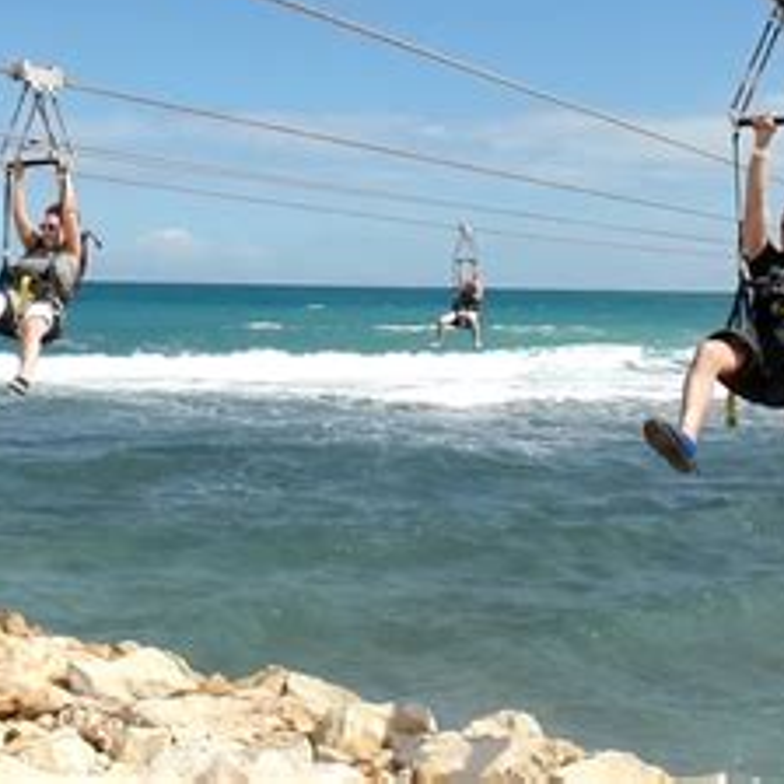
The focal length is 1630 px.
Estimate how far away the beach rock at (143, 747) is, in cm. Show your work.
Endpoints: (112, 745), (169, 745)
True span ≈ 34.9 cm
Span in the image = 169 - 112 = 57 px
Distance from the camera = focal length × true span / span in the image = 1630 × 34.9 / 57 = 998.0 cm
